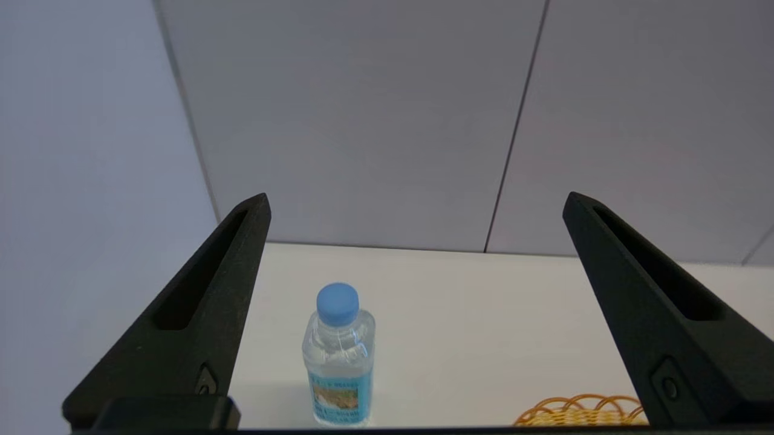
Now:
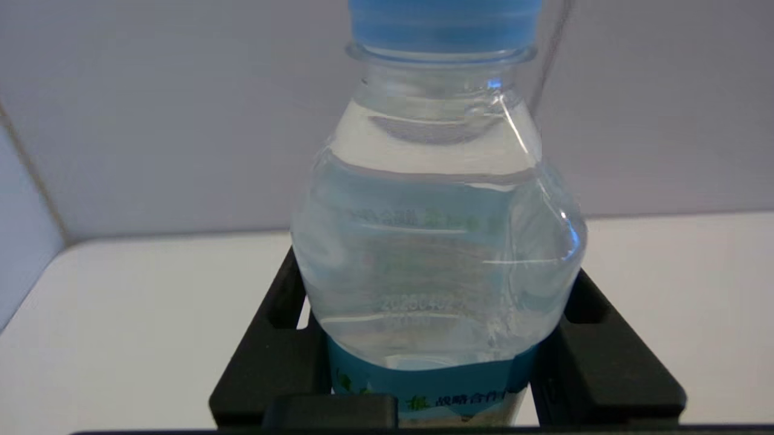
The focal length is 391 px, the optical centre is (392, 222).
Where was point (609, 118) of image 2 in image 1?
[573, 185]
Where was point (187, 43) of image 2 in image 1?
[297, 142]
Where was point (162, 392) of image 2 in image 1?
[270, 324]
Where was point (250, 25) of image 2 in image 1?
[329, 133]
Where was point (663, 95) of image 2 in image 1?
[616, 171]
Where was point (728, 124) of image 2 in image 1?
[685, 192]
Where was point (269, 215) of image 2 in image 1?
[337, 233]
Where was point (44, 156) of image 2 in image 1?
[224, 194]
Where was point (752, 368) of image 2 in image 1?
hidden
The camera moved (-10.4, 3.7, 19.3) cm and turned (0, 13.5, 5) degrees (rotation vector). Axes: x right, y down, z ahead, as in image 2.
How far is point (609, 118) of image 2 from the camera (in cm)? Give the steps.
Same point in image 1: (573, 185)
Lens distortion: small
Corrected for the turn = (573, 185) rotated by (0, -13.5, -5) degrees = (467, 177)
Disparity in x = 467 - 609 = -142 px
Pixels from centre = 467 - 392 = 75 px
Depth = (focal length * move right - pixels from centre * move ahead) / disparity = (391 * (-10.4) - 75 * 19.3) / (-142) = (-4066.4 - 1447.5) / (-142) = -5513.9 / (-142) = 38.8 cm
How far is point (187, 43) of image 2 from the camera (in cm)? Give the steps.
Same point in image 1: (297, 142)
Lens distortion: small
Corrected for the turn = (297, 142) rotated by (0, -13.5, -5) degrees = (184, 148)
Disparity in y = 148 - 43 = 105 px
Pixels from centre = 148 - 222 = -74 px
Depth = (focal length * move down - pixels from centre * move ahead) / disparity = (391 * 3.7 - (-74) * 19.3) / 105 = (1446.7 - (-1428.2)) / 105 = 2874.9 / 105 = 27.4 cm
